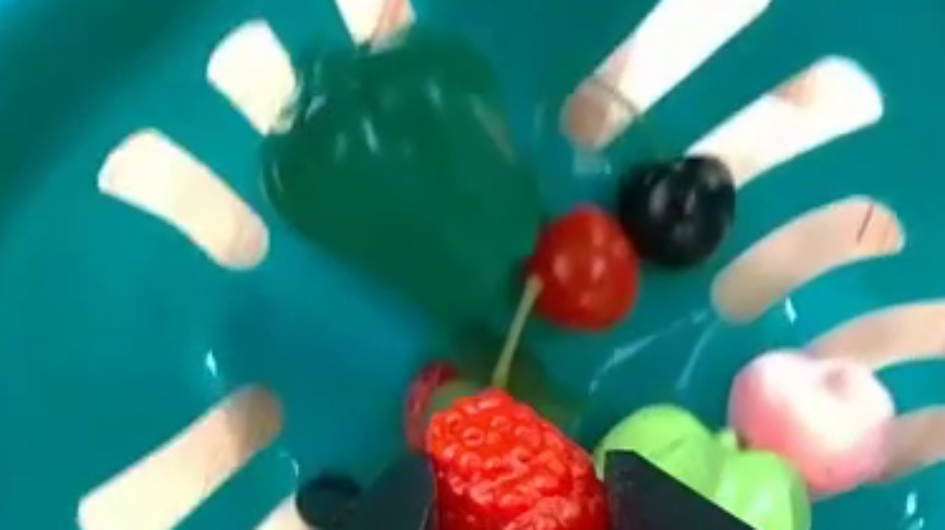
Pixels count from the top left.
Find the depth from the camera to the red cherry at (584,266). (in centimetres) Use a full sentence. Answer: The distance from the camera to the red cherry at (584,266) is 16.7 centimetres.
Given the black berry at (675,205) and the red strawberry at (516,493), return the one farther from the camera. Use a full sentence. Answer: In terms of distance to the camera, between the black berry at (675,205) and the red strawberry at (516,493) the larger belongs to the black berry.
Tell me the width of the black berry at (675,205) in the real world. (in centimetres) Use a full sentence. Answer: The real width of the black berry at (675,205) is roughly 2.4 centimetres.
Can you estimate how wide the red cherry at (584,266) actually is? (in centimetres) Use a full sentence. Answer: The red cherry at (584,266) measures 2.4 centimetres across.
